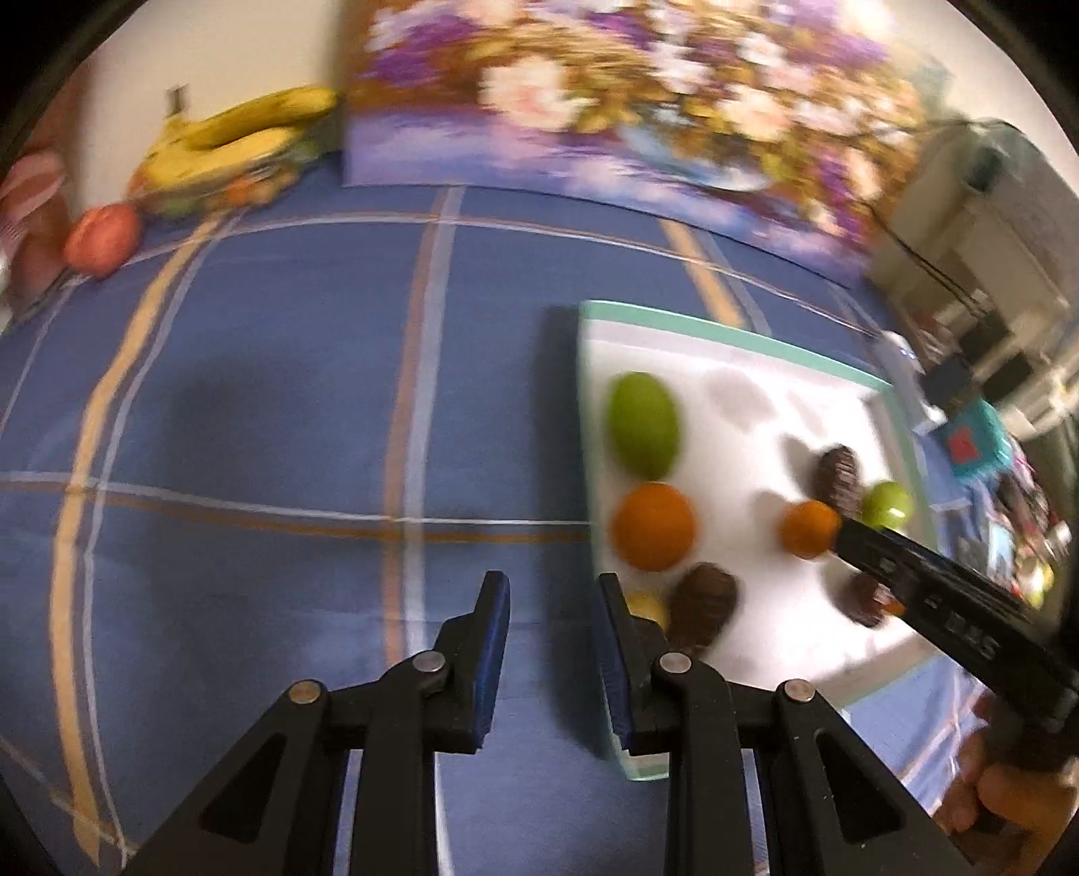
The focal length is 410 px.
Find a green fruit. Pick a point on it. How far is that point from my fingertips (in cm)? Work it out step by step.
Where the fingertips would meet: at (544, 580), depth ≈ 13.1 cm
Green fruit: at (642, 415), depth ≈ 18.2 cm
Ahead = object depth - fingertip depth = 18.2 - 13.1 = 5.1 cm
Right of the fingertips ≈ 4.4 cm
Down from the fingertips ≈ -6.1 cm
Total distance = sqrt(ahead^2 + right^2 + down^2) = sqrt(5.1^2 + 4.4^2 + (-6.1)^2) = 9.1 cm
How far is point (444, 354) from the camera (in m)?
0.213
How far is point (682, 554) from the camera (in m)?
0.167
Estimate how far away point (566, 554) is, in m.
0.185
